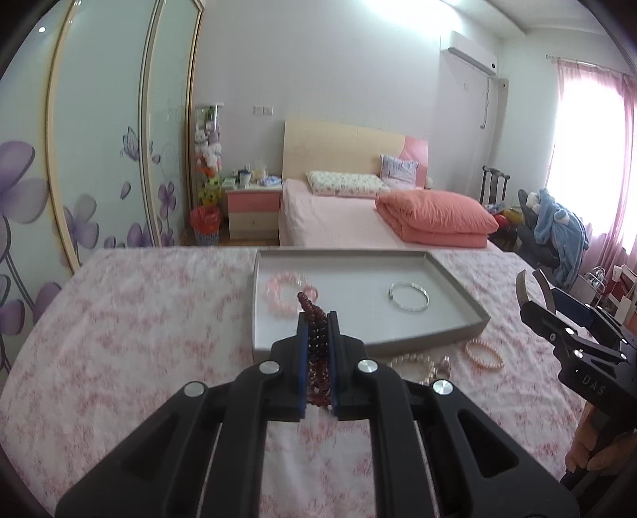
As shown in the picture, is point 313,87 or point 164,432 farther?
point 313,87

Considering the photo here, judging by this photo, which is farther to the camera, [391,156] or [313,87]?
[391,156]

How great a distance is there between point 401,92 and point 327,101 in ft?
2.583

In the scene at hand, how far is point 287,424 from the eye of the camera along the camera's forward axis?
190 millimetres

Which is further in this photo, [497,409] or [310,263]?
[310,263]

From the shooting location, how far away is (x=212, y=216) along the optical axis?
1804mm

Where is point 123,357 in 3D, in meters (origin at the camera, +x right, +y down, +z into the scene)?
(-0.234, 0.117, 0.208)

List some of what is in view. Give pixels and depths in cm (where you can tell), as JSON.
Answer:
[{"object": "grey tray", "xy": [372, 318], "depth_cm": 32.6}, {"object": "dark red bead bracelet", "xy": [317, 351]}]

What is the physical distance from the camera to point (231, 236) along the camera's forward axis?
202.5 cm

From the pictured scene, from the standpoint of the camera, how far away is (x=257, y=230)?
2.036 m

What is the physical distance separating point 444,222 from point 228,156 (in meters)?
1.851

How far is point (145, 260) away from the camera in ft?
1.275

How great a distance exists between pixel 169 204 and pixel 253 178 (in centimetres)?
75.1

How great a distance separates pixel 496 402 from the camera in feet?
0.655

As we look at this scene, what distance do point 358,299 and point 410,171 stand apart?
220.8 cm

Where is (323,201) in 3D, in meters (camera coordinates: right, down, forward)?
(0.040, -0.422, 1.712)

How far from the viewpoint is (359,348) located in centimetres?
8.8

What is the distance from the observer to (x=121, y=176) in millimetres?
906
